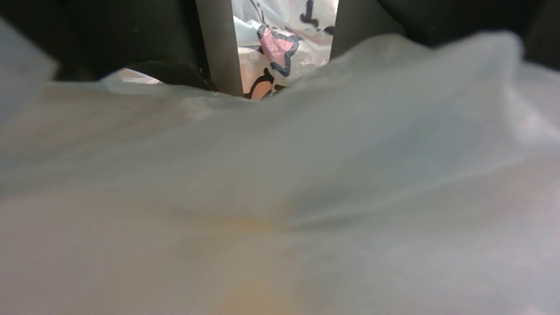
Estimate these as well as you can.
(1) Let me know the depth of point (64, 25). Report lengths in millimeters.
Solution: 31
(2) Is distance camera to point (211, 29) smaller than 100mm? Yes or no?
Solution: Yes
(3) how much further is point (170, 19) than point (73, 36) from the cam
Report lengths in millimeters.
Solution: 25
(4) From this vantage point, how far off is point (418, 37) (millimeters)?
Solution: 51
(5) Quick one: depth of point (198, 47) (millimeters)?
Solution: 67
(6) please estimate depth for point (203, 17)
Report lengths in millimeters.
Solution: 71
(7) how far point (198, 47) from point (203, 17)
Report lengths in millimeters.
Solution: 10
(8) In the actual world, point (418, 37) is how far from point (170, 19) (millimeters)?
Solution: 48
